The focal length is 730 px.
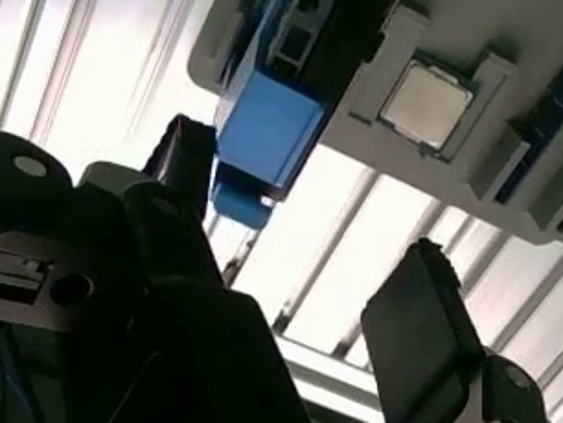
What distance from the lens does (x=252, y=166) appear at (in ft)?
0.654

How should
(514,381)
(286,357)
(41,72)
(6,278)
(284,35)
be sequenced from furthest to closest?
(286,357) → (41,72) → (284,35) → (514,381) → (6,278)

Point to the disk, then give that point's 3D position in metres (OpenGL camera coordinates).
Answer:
[304, 26], at (0.006, 0.046, -0.188)

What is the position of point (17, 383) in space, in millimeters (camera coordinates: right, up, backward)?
(-491, -320, -1322)

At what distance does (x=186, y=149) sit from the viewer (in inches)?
5.30

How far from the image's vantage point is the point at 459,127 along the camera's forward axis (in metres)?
0.346

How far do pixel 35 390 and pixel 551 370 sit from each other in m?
1.134

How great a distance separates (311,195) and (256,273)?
2.19 inches

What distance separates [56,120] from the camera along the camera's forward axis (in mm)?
363

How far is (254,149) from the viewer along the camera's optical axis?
197 millimetres

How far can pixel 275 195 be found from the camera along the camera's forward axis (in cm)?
20.6

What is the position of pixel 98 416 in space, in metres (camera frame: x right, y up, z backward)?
(-0.024, -0.027, -0.093)

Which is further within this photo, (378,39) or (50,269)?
(378,39)

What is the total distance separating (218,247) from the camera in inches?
15.61

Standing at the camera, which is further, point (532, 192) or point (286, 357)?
point (286, 357)

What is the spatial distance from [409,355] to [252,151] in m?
0.081

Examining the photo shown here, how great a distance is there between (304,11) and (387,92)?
0.160 meters

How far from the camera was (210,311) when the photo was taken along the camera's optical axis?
0.087m
